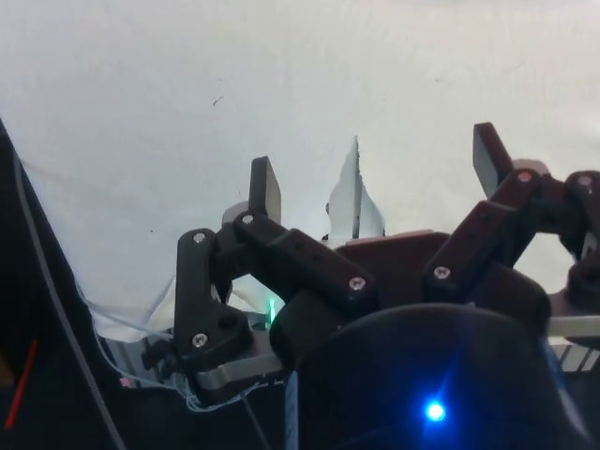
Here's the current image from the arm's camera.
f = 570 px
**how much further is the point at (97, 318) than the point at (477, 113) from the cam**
234 mm behind.

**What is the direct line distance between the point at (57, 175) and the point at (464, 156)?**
Approximately 464 mm.

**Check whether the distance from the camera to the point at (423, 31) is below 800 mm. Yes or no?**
yes

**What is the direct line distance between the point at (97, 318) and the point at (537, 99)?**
It comes to 655 mm.

